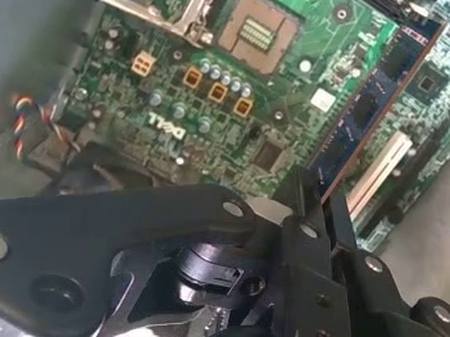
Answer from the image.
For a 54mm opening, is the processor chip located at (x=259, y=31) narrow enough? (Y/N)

Y

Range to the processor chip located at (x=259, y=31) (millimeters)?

315mm

